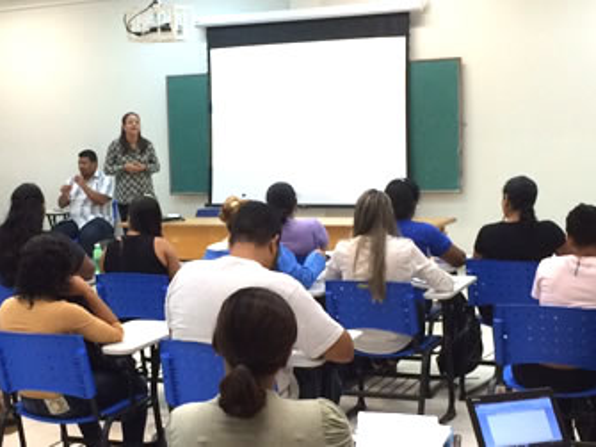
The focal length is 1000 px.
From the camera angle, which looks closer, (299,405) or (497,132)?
(299,405)

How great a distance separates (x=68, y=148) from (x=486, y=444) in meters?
9.30

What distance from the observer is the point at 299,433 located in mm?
2217

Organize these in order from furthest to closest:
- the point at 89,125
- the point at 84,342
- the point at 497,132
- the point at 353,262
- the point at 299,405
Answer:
1. the point at 89,125
2. the point at 497,132
3. the point at 353,262
4. the point at 84,342
5. the point at 299,405

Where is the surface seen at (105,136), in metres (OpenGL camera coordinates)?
(-2.10, 0.96, -10.77)

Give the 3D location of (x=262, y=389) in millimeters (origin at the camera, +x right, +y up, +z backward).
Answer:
(-81, -372, -2242)

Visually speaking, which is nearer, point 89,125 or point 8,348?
point 8,348

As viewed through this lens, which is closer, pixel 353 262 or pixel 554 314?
pixel 554 314

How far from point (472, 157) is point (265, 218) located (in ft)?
18.6

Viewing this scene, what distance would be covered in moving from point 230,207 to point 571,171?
4.42 m

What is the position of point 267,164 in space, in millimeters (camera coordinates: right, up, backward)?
(-291, 561, -9521)

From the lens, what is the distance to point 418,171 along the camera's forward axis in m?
9.08

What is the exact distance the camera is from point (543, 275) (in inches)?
168

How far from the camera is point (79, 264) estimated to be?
436 cm

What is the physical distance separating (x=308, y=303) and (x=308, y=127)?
245 inches

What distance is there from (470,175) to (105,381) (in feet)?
18.9

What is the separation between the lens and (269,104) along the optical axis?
9.41 meters

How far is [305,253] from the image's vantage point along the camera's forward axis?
5581 millimetres

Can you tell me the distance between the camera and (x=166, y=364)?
357 centimetres

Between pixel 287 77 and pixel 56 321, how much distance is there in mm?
5964

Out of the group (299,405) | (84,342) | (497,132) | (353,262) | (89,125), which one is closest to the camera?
(299,405)

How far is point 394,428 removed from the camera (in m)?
2.43

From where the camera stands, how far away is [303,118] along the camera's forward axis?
367 inches
